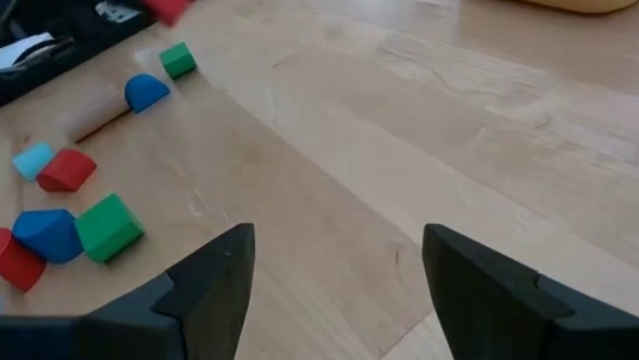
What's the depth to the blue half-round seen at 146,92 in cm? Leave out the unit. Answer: 35.9
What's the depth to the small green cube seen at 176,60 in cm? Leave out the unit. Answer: 37.5
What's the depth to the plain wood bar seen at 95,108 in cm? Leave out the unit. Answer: 34.7
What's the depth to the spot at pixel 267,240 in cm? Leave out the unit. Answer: 20.9
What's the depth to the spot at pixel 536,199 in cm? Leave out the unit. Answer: 18.2
